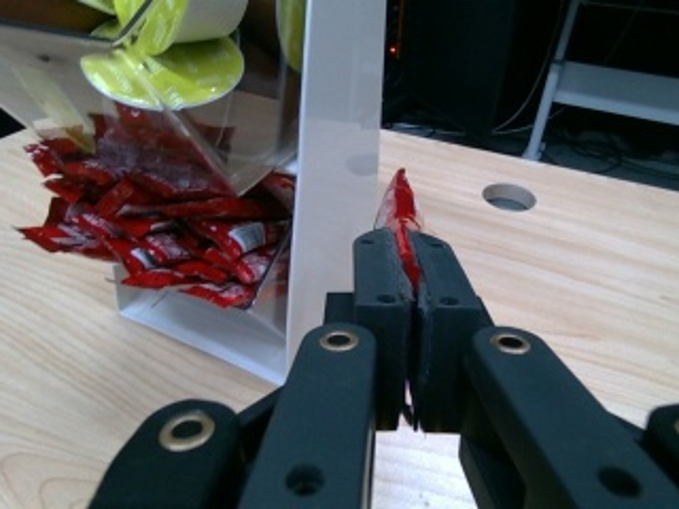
Q1. distance from camera to pixel [593, 143], in m?
A1. 1.9

Q2. Calculate the distance from pixel [340, 234] to pixel [593, 143]. (in m)
A2. 2.0

Q3. What's the range from the camera to pixel [535, 73], in m?
A3. 1.7

Q4. So how far away from us is pixel [618, 43] in this picture, in m?
A4. 1.6

Q5. Depth-wise, which is further back, pixel [24, 98] or pixel [573, 130]?
A5. pixel [573, 130]

